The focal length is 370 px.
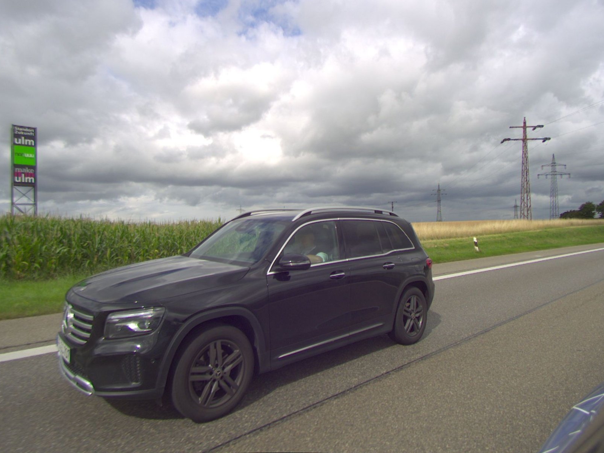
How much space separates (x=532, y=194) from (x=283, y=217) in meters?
58.3

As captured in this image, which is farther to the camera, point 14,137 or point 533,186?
point 14,137

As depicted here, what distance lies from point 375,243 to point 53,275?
9.73 meters

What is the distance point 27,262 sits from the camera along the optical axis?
9758 millimetres

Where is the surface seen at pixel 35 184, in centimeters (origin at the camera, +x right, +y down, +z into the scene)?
(-5297, -802, 7185)

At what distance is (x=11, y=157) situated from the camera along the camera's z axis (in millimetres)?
69462

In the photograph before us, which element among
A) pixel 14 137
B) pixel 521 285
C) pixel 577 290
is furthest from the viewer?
pixel 14 137

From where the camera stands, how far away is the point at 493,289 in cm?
869

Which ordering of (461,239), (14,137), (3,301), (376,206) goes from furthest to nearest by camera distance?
(14,137)
(461,239)
(3,301)
(376,206)

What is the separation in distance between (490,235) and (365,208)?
93.5 ft

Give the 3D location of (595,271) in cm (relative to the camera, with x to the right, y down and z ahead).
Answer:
(929, 136, 1236)

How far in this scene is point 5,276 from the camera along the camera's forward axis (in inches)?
368

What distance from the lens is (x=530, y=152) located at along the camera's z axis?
53.7 m

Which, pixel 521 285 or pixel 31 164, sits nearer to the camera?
pixel 521 285

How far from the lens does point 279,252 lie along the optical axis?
5.37 m

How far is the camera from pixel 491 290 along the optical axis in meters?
8.60

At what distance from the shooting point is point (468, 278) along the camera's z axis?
10418 mm

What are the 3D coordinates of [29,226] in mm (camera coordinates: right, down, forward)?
(-7914, -5, 10502)

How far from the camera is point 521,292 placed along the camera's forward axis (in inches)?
333

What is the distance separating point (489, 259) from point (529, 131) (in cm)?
4653

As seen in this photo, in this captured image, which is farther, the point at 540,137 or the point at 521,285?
the point at 540,137

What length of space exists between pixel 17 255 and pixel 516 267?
15.6 m

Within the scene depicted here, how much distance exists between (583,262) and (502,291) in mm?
9407
